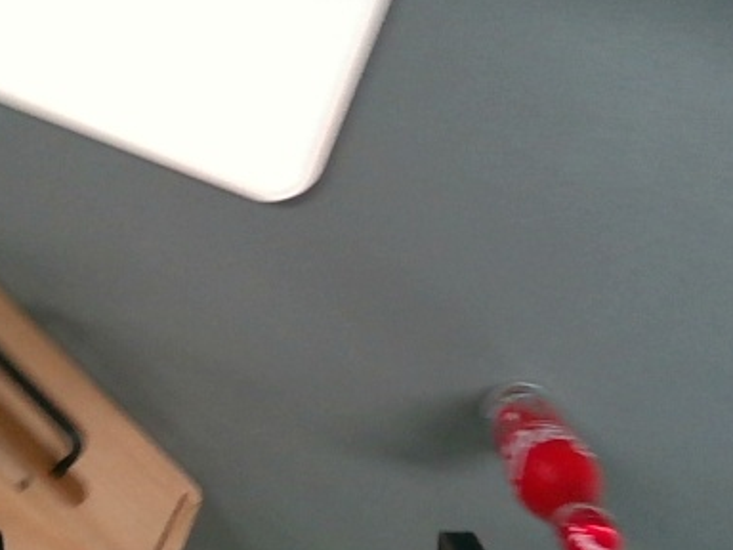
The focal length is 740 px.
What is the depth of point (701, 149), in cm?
51.0
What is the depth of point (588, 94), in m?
0.511
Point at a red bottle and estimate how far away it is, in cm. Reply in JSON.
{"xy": [548, 461], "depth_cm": 44.4}
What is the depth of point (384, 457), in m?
0.587
